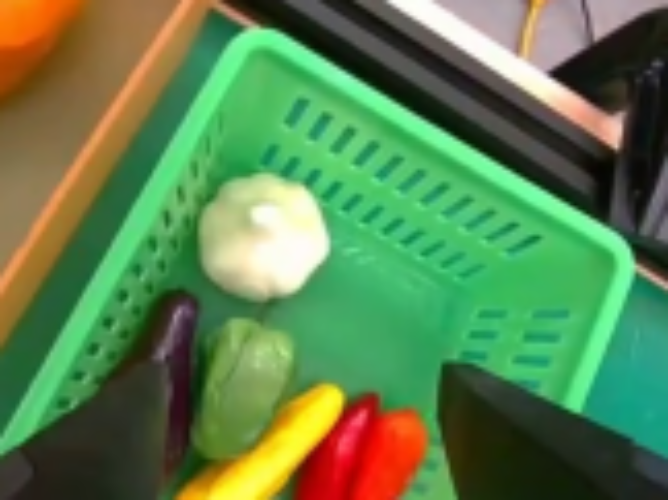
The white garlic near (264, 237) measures 0.036 meters across.
